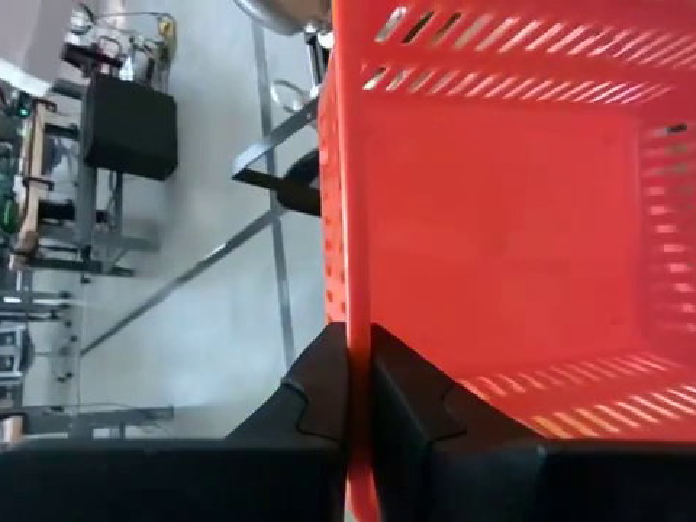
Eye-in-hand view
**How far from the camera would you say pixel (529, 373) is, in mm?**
Roughly 218 millimeters.

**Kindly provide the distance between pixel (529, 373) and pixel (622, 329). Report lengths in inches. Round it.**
Roughly 2 inches.

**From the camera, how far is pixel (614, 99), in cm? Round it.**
Roughly 23 centimeters.

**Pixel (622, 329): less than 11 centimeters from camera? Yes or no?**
No.

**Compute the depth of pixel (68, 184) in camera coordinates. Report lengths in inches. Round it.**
Roughly 131 inches.

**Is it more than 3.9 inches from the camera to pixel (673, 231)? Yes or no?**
Yes.

